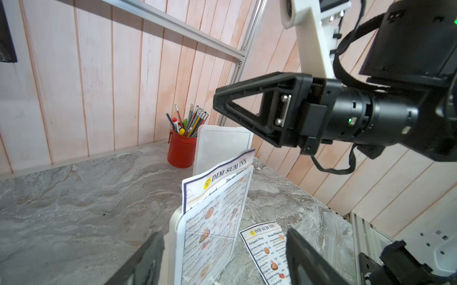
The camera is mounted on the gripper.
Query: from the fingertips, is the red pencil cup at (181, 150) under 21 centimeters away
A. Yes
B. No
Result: B.
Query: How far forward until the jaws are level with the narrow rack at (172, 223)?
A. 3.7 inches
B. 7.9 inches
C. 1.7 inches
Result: C.
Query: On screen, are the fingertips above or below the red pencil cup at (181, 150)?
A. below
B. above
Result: A.
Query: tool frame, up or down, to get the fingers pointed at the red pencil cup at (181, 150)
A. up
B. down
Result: B.
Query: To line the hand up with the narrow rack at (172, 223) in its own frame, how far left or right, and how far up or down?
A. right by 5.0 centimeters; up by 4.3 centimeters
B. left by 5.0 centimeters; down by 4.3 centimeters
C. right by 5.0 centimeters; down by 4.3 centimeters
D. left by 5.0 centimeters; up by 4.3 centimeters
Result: B.
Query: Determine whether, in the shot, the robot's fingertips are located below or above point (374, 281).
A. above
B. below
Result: A.
